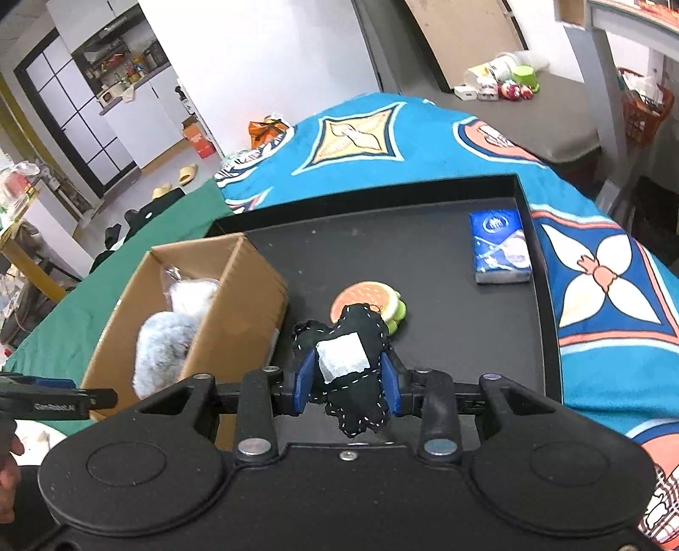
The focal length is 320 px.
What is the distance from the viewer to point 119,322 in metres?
0.268

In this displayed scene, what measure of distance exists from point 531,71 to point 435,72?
0.229 meters

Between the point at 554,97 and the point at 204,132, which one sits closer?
the point at 554,97

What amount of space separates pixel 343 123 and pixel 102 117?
310.4cm

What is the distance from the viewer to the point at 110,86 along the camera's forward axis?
171.1cm

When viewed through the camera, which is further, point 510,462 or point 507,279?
point 507,279

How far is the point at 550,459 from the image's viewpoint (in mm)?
45

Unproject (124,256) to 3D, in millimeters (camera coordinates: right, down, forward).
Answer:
(-494, -50, 568)

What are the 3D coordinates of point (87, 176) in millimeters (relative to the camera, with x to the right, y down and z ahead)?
(-2729, -1076, 2333)

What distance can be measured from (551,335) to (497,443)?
19.6 cm

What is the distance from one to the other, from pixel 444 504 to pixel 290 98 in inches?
65.83

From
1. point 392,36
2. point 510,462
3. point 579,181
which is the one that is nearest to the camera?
point 510,462

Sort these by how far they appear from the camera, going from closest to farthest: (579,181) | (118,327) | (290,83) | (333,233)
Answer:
1. (118,327)
2. (333,233)
3. (579,181)
4. (290,83)

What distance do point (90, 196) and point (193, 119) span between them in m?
1.794

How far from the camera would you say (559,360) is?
18.2 cm

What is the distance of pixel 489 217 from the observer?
28.3 cm

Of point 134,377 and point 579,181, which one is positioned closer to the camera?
point 134,377

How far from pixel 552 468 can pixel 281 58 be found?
5.443 feet

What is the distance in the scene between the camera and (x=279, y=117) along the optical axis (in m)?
1.311

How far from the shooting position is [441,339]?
258mm

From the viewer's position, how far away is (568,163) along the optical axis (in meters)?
0.369

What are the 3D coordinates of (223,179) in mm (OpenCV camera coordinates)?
(-259, -205, 594)

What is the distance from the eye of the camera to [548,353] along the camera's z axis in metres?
0.208
